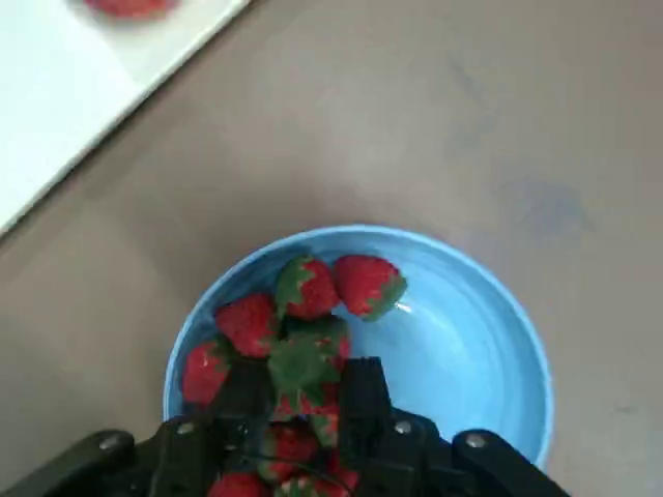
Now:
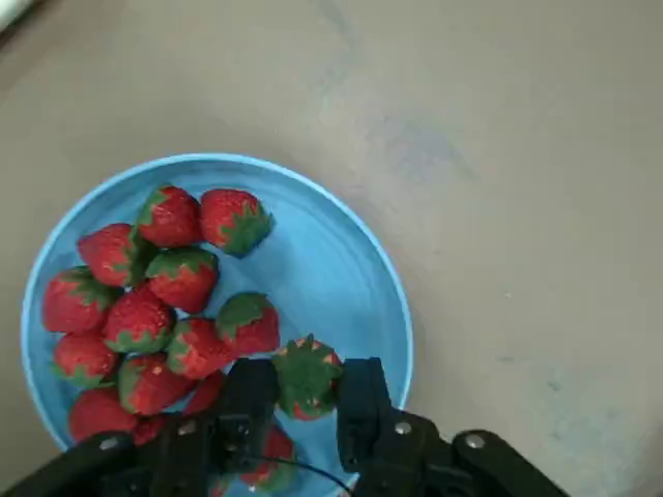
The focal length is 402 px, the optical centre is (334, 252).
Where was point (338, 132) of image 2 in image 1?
[465, 193]
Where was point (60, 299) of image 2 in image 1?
[203, 372]
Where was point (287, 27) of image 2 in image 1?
[415, 91]
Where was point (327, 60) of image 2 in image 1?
[456, 123]
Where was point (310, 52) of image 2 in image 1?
[438, 115]
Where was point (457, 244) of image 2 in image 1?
[581, 301]
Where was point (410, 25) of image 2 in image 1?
[540, 86]
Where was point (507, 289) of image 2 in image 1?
[631, 344]
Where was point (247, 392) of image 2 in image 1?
on the gripper
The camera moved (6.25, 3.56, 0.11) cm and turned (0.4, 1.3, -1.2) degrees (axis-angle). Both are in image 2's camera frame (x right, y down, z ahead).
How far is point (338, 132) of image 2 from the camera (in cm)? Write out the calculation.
Match in image 1: (465, 193)
Lens distortion: small
With the camera's turn undone = (465, 193) rotated by (-0.4, -1.3, 1.2) degrees = (456, 199)
Shift in x = 456 - 338 = 118 px
Pixels from centre = 456 - 334 = 122 px
Depth = (focal length * move right - pixels from centre * move ahead) / shift = (402 * 6.25 - 122 * 0.11) / 118 = (2512.5 - 13.42) / 118 = 2499.08 / 118 = 21.2 cm
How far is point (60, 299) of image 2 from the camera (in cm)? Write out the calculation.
Match in image 1: (203, 372)
Lens distortion: small
With the camera's turn undone = (203, 372) rotated by (-0.4, -1.3, 1.2) degrees = (190, 373)
Shift in x = 190 - 60 = 130 px
Pixels from centre = 190 - 334 = -144 px
Depth = (focal length * move right - pixels from centre * move ahead) / shift = (402 * 6.25 - (-144) * 0.11) / 130 = (2512.5 - (-15.84)) / 130 = 2528.34 / 130 = 19.4 cm
